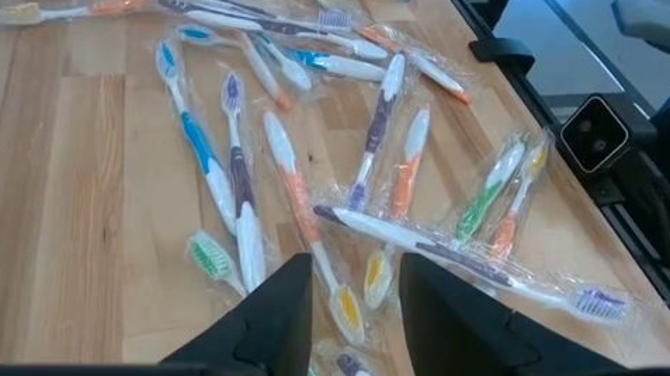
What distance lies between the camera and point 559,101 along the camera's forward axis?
1799mm

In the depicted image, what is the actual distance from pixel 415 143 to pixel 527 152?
8.5 centimetres

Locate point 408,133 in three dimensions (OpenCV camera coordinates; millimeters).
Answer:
(54, -40, 341)

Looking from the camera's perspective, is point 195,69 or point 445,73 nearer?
point 195,69

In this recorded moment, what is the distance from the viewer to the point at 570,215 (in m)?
0.321

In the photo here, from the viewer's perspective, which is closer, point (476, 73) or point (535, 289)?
point (535, 289)

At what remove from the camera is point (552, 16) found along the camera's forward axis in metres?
2.229

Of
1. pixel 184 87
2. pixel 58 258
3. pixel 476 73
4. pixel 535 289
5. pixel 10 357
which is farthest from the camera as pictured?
pixel 476 73

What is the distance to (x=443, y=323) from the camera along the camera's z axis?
0.260ft

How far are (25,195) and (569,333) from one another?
0.326m

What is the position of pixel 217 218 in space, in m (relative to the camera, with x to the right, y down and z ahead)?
(-0.071, 0.018, 0.271)

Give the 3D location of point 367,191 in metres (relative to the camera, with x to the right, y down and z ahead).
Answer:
(0.020, 0.002, 0.292)

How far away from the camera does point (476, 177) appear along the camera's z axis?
12.94 inches

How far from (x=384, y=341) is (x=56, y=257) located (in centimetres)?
18.1

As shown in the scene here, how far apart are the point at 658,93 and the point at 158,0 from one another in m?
2.198

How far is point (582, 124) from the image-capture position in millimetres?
337

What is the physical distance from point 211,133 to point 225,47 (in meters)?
0.093

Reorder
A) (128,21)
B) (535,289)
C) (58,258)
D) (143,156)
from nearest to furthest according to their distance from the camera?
(58,258) < (535,289) < (143,156) < (128,21)

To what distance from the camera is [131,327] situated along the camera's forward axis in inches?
8.81

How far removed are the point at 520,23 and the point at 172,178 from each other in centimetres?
222.7

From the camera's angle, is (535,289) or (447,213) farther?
(447,213)

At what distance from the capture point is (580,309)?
260 millimetres

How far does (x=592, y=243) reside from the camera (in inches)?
12.17
